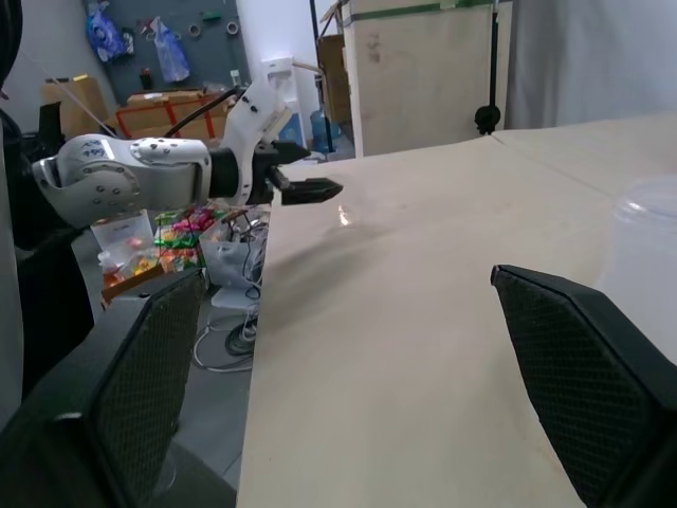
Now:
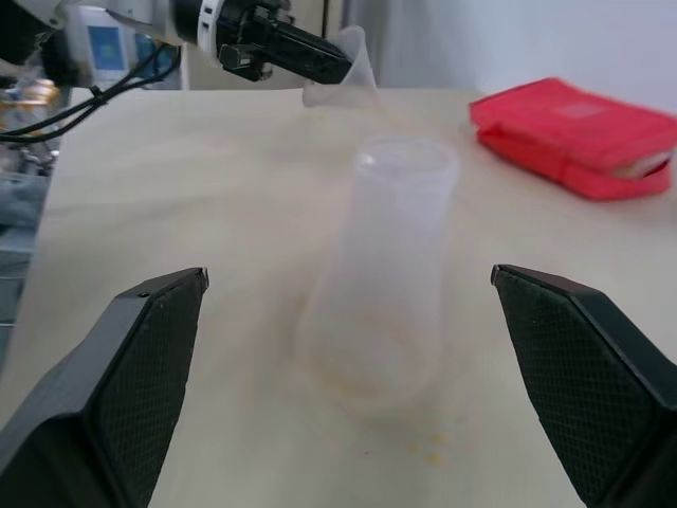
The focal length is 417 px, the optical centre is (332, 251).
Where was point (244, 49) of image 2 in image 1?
moved
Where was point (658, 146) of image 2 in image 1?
out of view
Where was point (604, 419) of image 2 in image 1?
on the gripper
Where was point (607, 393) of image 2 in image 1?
on the gripper
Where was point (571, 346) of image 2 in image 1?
on the gripper
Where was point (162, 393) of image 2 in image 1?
on the gripper
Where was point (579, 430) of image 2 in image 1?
on the gripper
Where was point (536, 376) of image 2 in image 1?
on the gripper
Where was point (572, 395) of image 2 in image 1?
on the gripper
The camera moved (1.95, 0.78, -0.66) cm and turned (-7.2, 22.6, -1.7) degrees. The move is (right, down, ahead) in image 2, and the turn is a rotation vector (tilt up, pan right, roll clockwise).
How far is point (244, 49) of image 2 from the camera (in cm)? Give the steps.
Match in image 1: it moved, so can't triangulate
Estimated depth ~ 32.9 cm
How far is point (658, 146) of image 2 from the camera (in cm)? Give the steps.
Match in image 1: out of view, so can't triangulate
Estimated depth ~ 52.5 cm
